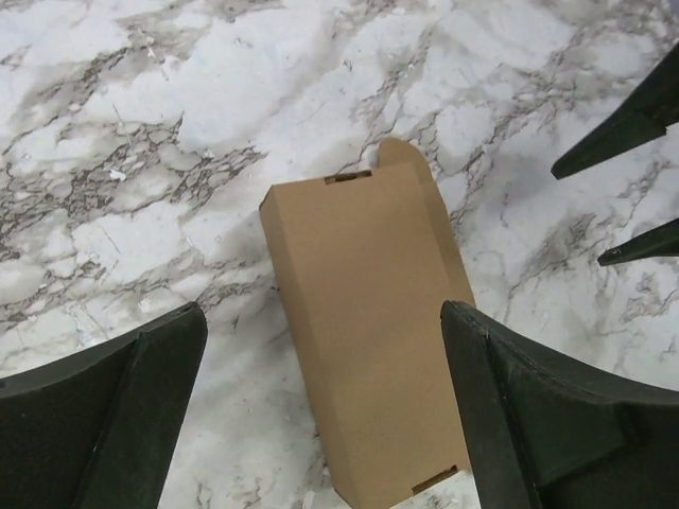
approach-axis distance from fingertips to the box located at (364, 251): 2.8 inches
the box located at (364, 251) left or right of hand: Right
